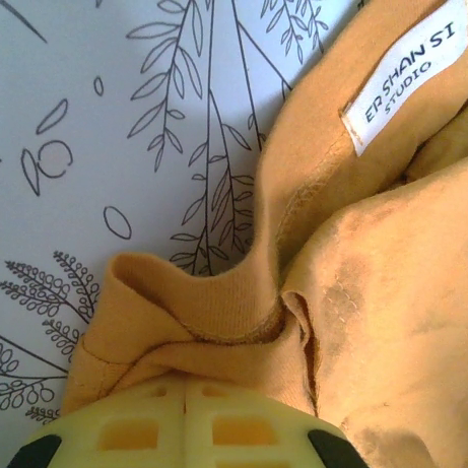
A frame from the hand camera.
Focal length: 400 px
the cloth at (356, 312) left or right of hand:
Right.
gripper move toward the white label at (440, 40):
Right by 6 centimetres, then up by 8 centimetres, then forward by 4 centimetres.
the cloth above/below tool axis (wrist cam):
Up by 1 centimetre.
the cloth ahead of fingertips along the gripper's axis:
2 centimetres.
